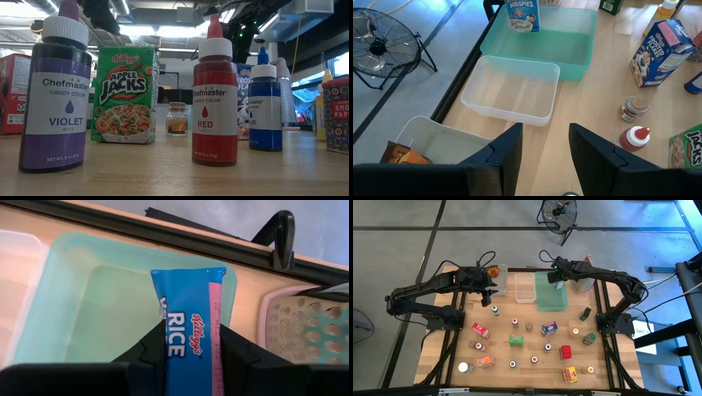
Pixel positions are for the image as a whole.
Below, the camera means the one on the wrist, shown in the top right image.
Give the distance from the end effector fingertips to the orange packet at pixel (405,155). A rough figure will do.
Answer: 11 inches.
